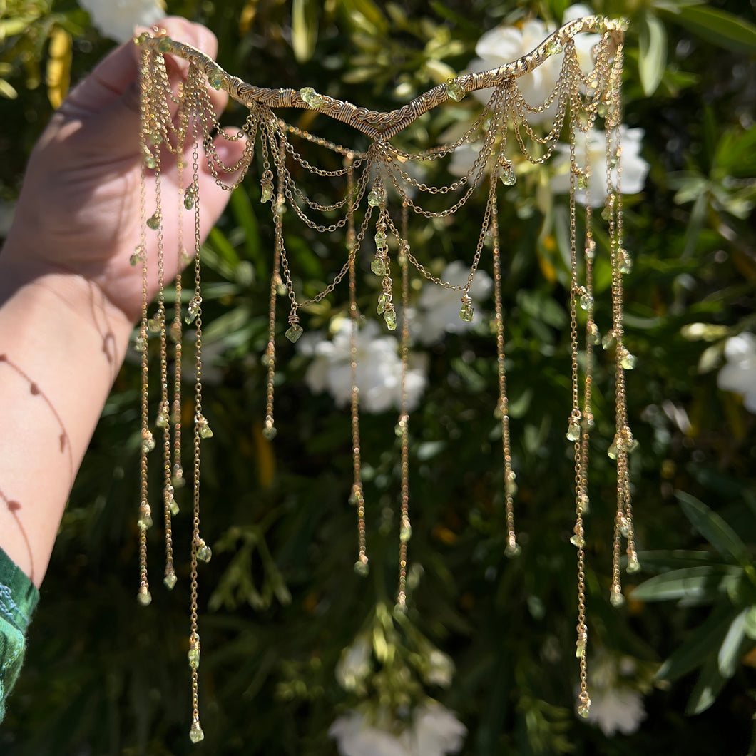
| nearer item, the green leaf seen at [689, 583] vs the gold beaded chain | The gold beaded chain. |
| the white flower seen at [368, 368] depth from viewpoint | 21.9 in. |
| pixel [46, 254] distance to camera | 20.1 in. |
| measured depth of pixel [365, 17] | 23.1 in. |
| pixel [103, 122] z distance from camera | 19.6 in. |
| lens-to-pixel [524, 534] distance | 24.7 in. |
